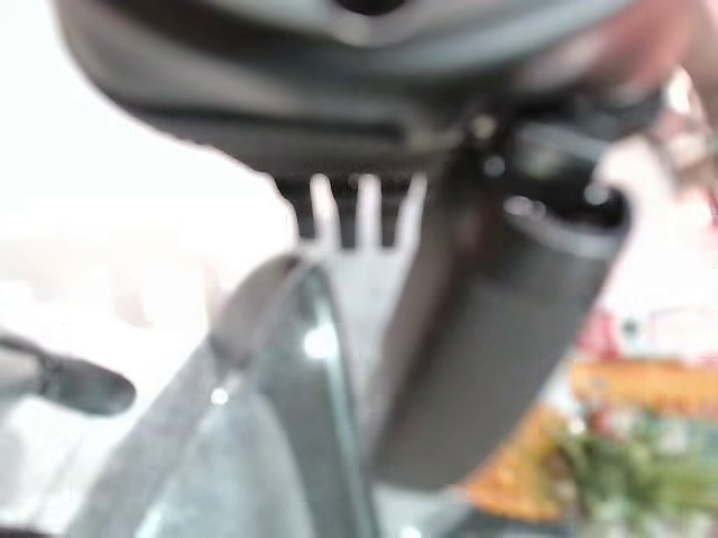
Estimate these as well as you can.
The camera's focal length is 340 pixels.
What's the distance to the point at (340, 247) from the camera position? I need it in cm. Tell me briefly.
The distance from the camera to the point at (340, 247) is 17.6 centimeters.
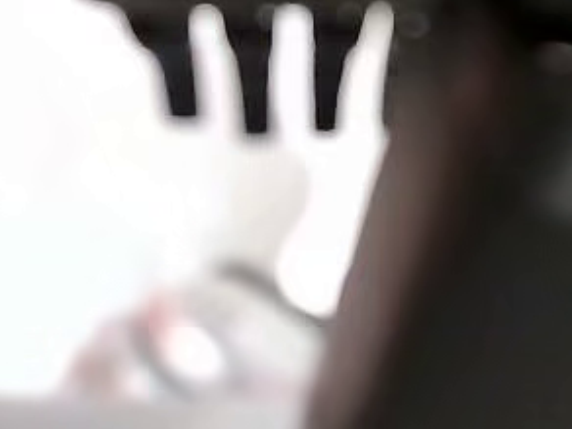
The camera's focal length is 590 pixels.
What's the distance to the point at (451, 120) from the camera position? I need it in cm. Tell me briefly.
The distance from the camera to the point at (451, 120) is 5.6 centimeters.
